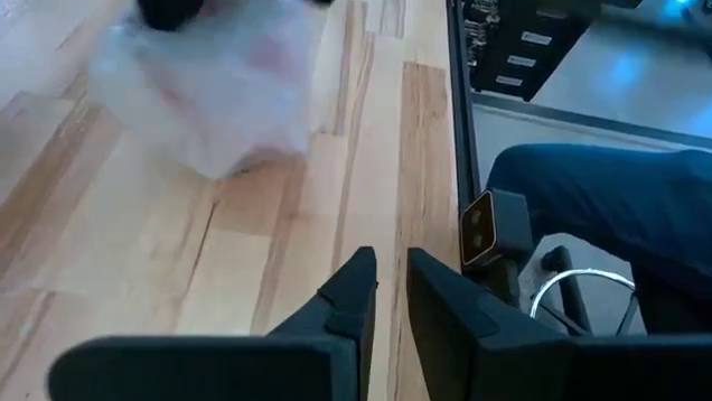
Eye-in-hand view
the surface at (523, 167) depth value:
61.1 cm
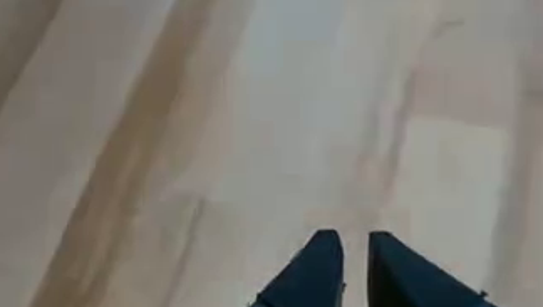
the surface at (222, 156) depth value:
24.6 cm
